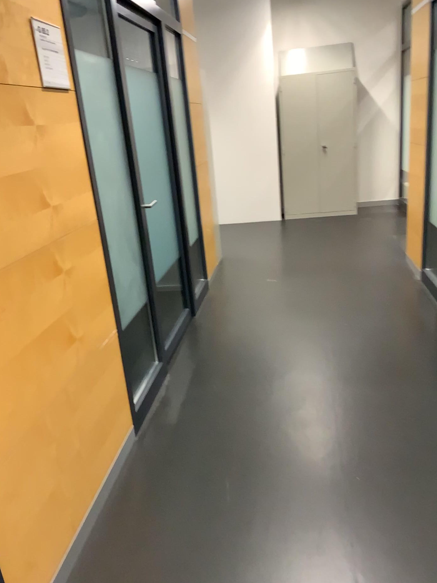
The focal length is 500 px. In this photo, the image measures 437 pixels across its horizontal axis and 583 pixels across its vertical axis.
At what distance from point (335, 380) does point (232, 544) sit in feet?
4.03

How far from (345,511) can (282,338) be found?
1577 mm

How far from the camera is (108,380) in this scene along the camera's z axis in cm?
216

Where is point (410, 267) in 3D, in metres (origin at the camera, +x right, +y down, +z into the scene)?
(1.70, -0.21, 4.41)

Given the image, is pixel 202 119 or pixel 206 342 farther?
pixel 202 119

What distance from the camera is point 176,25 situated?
3865 mm

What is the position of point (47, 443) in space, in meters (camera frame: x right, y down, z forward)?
(-0.55, 0.49, 1.60)

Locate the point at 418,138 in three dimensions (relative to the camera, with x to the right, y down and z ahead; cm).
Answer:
(157, -121, 392)

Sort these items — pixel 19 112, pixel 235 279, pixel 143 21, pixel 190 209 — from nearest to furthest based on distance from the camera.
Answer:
pixel 19 112 < pixel 143 21 < pixel 190 209 < pixel 235 279

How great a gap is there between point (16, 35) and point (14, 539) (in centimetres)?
147

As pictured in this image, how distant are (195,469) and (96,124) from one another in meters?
1.56

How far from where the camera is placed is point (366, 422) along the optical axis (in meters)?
2.38

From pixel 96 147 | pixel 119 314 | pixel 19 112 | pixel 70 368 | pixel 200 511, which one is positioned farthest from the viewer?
pixel 119 314

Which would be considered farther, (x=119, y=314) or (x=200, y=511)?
(x=119, y=314)

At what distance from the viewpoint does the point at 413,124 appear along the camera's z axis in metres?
3.93

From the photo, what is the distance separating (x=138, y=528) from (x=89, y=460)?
315 millimetres

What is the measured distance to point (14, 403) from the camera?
143 cm

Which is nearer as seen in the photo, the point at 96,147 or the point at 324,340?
the point at 96,147

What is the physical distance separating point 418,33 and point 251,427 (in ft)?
10.1

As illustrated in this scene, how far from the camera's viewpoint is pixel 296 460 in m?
2.17

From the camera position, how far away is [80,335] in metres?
1.87

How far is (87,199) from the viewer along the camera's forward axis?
2004mm

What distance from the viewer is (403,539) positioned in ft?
5.64
